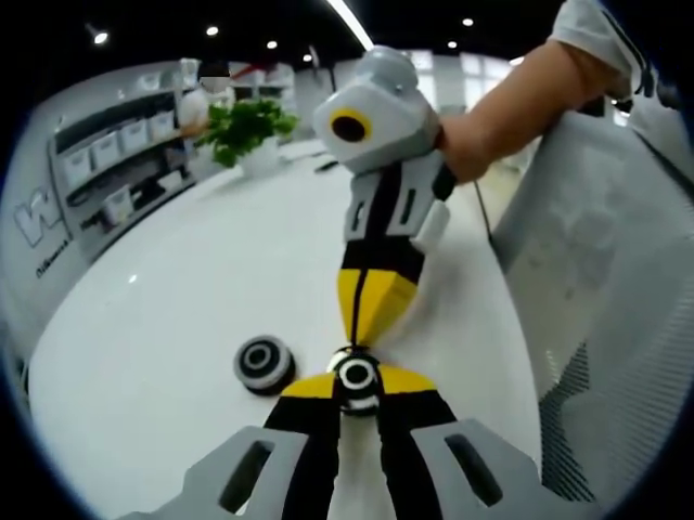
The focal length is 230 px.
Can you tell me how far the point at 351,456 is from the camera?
0.096 m

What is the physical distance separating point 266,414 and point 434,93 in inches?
196.20

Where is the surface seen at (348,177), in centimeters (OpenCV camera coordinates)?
(-1.1, -20.9, 51.1)

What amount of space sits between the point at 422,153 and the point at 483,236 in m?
0.173

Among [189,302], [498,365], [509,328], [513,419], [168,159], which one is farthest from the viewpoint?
[168,159]

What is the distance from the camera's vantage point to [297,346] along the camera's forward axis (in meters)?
0.164

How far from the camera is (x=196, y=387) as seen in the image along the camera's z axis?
0.438 feet

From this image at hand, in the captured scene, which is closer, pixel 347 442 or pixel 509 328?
pixel 347 442

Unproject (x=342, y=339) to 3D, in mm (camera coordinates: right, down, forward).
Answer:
(-8, 54, 165)

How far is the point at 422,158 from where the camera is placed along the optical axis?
129 mm

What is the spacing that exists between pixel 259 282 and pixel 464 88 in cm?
510.5

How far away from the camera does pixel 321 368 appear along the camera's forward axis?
147 millimetres

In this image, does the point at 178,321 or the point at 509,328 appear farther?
the point at 178,321

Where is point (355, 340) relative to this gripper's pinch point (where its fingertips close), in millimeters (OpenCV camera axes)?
(-2, -13, 20)

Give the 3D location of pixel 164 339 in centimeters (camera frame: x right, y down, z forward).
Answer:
(-19.9, 7.7, 17.3)

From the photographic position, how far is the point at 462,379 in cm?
12.5

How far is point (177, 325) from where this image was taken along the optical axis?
0.190 m

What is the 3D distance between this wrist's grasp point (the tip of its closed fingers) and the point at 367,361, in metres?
0.012

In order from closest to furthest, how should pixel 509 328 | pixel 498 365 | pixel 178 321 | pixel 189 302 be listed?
pixel 498 365, pixel 509 328, pixel 178 321, pixel 189 302

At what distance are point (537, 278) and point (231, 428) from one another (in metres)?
0.295

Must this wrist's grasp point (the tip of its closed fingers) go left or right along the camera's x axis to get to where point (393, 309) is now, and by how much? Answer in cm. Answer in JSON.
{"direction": "right", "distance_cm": 2.0}

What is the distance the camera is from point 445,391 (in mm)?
121

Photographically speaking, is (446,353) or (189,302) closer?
(446,353)

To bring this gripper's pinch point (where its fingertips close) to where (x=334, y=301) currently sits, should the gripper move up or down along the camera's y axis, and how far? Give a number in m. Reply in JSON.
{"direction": "up", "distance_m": 0.028}

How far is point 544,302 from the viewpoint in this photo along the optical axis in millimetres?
163

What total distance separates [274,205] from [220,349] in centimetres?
32.5

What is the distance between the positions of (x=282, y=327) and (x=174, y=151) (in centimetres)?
290.5
